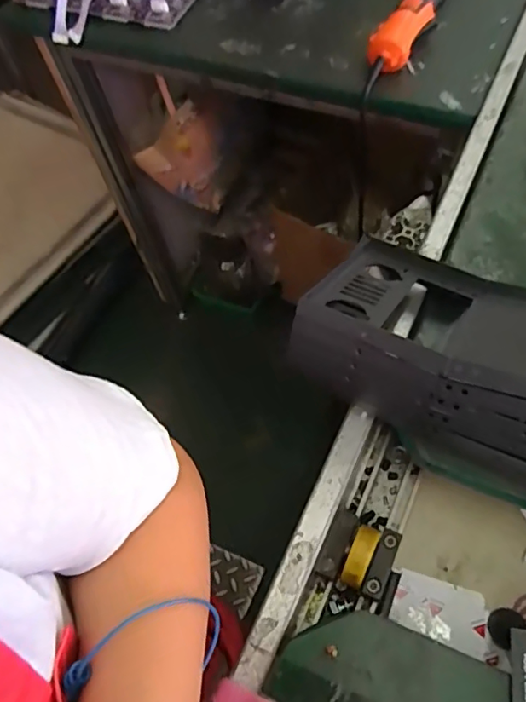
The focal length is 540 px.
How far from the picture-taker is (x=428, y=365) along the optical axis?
0.35 meters

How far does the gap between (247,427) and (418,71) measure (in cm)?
89.8

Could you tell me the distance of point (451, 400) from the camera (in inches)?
13.89

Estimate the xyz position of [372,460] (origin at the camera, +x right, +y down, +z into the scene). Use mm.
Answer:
(97, 98, 467)

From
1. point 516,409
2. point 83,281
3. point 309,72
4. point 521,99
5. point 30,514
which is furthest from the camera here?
point 83,281

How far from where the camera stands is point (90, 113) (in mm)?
969

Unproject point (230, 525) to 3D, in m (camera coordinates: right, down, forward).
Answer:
(-0.074, 0.417, 1.273)

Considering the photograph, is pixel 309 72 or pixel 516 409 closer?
pixel 516 409

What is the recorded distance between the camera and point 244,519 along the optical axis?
127.4 cm

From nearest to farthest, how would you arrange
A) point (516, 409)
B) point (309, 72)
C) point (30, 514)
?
point (30, 514)
point (516, 409)
point (309, 72)

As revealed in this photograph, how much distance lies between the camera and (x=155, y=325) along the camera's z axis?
4.784 ft

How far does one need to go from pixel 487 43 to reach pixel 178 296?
0.95 metres

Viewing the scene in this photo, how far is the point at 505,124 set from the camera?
58.5 cm

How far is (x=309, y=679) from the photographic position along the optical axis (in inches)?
13.29

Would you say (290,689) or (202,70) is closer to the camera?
(290,689)

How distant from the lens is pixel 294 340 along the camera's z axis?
39.3 cm

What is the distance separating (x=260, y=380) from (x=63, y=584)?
3.566 feet

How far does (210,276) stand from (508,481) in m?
1.09

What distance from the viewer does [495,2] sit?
27.72 inches

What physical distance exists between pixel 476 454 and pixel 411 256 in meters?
0.19

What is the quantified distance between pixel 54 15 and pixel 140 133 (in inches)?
15.45

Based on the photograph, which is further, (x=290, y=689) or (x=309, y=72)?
(x=309, y=72)

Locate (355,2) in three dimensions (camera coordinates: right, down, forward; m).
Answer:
(0.126, -0.459, 0.745)
